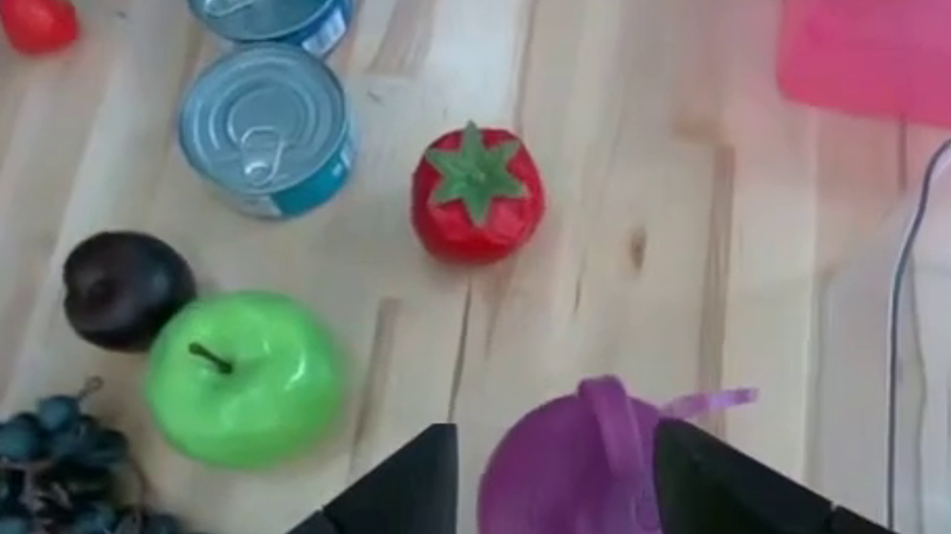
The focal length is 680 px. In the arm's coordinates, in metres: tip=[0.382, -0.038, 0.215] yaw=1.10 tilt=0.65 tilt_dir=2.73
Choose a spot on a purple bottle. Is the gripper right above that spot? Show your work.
Purple bottle: at (566, 505)
Going straight down, the gripper lands at: (560, 481)
Offset right in the image ≈ 0.001 m
Offset up in the image ≈ -0.005 m
Image right, in the arm's axes = (cos(yaw), sin(yaw)) = (cos(1.10), sin(1.10)) = (0.454, 0.891)
Image up, in the arm's axes = (-sin(yaw), cos(yaw)) = (-0.891, 0.454)
Move = offset right · image right + offset up · image up = 0.001 · (0.454, 0.891) + (-0.005) · (-0.891, 0.454) = (0.005, -0.001) m
Target = tip + move = (0.382, -0.038) + (0.005, -0.001) = (0.387, -0.039) m
Length of the move = √(0.005² + (-0.001)²) = 0.005 m
Lined up (within 0.02 m)? 0.005 < 0.02, so yes
